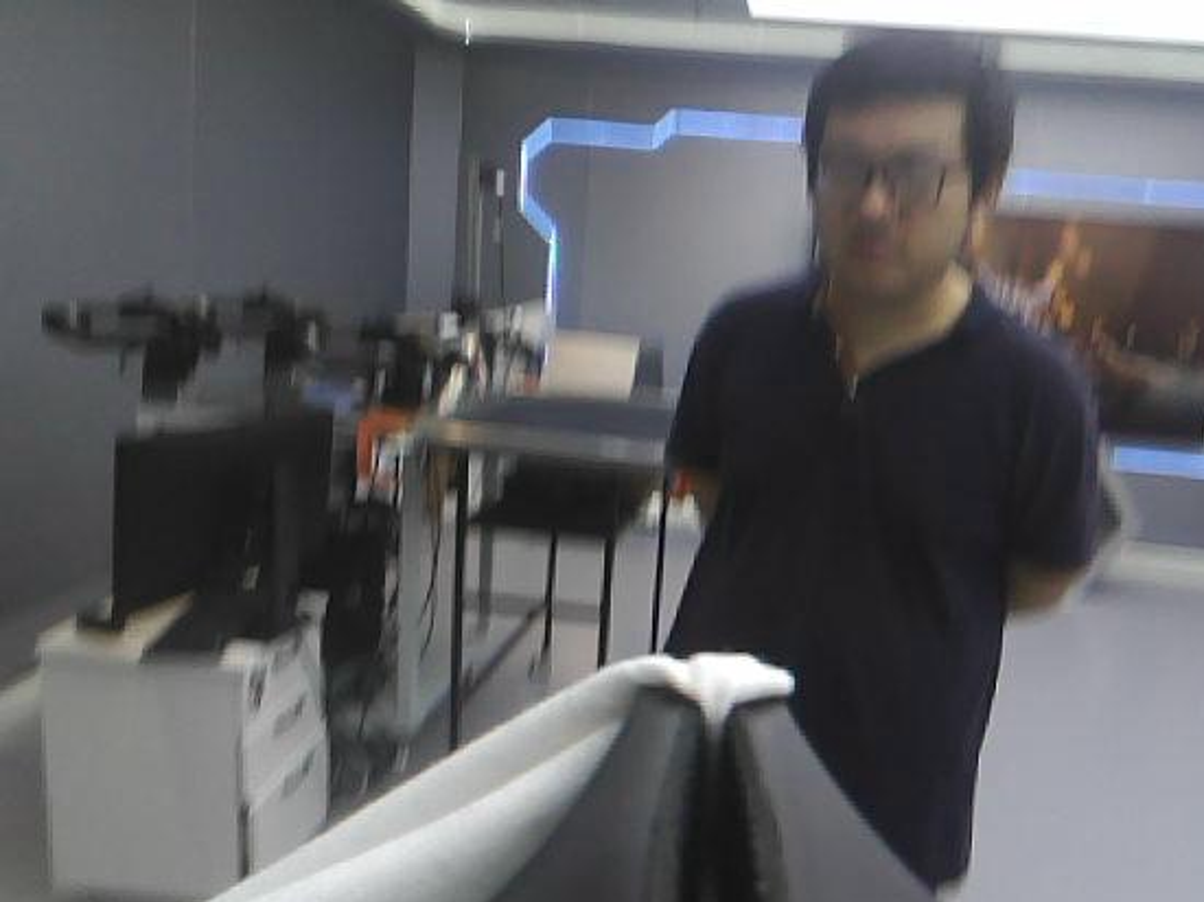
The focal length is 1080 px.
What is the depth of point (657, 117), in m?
5.213
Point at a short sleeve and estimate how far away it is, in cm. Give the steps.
Location: (1058, 454)
Edges: (1051, 565), (1065, 358)
Size in the image = √((1065 - 1051)² + (565 - 358)²) = 207 px
Actual size ≈ 19.0 cm
Depth = focal length · actual size / size in the image = 1080 · 19.0 / 207 = 99.1 cm
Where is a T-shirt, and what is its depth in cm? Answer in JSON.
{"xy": [878, 509], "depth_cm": 100.9}
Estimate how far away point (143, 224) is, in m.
3.506
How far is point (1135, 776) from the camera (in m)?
3.045
